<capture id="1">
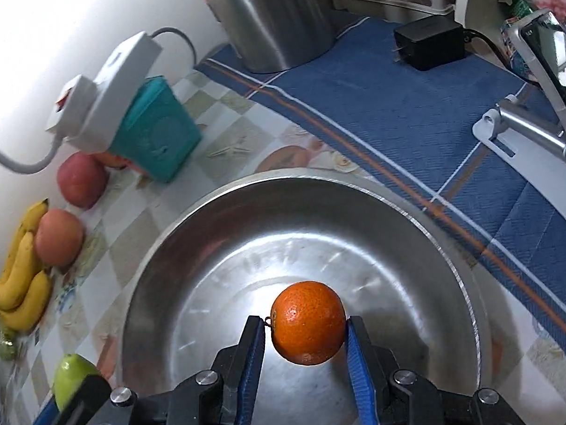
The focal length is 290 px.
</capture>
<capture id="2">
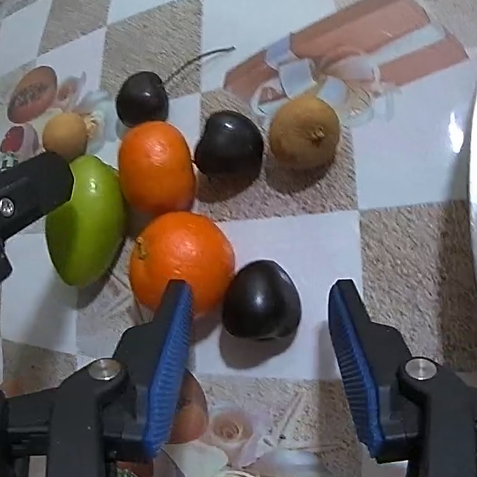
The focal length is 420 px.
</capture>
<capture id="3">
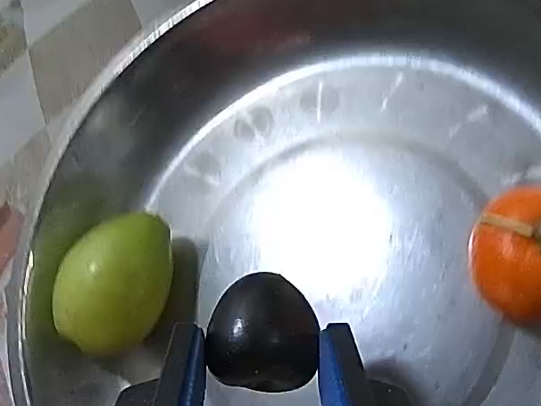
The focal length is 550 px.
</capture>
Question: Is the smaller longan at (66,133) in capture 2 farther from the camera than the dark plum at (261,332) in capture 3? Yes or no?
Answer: Yes

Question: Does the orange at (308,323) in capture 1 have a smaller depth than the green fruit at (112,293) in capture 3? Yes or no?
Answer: Yes

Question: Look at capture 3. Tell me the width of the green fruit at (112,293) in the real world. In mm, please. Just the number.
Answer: 41

